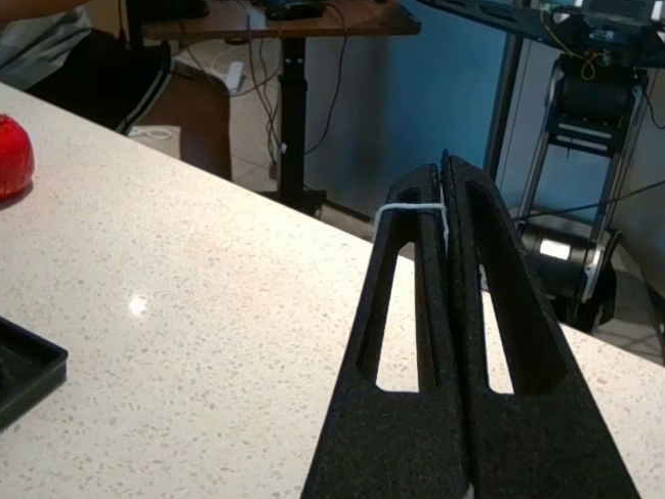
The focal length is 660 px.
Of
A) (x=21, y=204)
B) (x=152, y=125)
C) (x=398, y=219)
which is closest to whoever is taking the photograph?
(x=398, y=219)

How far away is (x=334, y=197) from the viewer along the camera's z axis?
2.017 metres

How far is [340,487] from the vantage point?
0.071 meters

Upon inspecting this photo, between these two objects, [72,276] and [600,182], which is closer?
[72,276]

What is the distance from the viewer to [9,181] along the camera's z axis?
0.595m

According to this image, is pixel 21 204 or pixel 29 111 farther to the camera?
pixel 29 111

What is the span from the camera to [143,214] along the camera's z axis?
23.41 inches

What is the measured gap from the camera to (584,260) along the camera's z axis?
113.6cm

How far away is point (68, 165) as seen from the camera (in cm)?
66.0

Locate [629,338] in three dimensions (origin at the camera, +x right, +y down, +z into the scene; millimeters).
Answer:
(628, 188, 1354)

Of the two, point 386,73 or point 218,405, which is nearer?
point 218,405

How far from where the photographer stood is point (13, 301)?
50.5cm

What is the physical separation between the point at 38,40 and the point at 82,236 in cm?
80.9

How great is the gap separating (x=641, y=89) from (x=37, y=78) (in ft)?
3.567

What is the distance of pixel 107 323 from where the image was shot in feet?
1.598

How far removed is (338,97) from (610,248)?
83.2 cm

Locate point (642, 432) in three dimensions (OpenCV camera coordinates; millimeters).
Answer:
(198, 117, 410)

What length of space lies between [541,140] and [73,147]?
82.3cm

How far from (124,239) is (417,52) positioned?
4.003 feet

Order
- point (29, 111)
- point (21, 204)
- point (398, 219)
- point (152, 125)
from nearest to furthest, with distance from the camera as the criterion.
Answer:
point (398, 219)
point (21, 204)
point (29, 111)
point (152, 125)

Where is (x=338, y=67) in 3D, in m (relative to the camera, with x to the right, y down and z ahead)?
(0.022, -0.497, 1.788)

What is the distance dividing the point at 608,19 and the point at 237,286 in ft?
2.707

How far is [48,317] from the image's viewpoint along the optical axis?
49.1 centimetres
